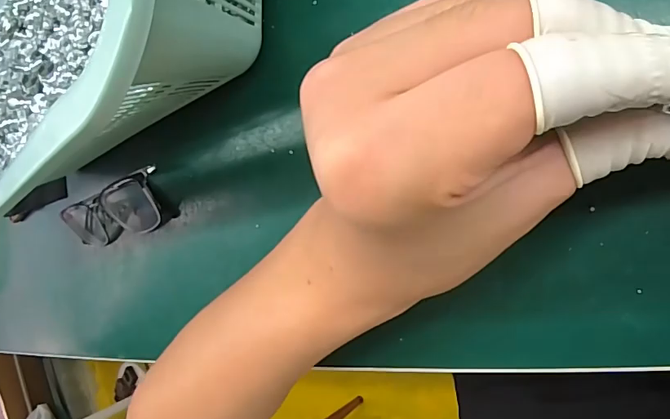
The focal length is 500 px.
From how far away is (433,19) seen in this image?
0.106 meters

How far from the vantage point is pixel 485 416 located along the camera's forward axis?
452 millimetres

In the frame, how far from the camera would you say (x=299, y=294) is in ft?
0.611

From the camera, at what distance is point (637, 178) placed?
0.170 metres

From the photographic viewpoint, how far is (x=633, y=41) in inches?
3.46

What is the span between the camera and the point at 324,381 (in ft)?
4.286

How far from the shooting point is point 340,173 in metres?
0.104

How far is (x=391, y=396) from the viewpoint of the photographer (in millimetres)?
1195
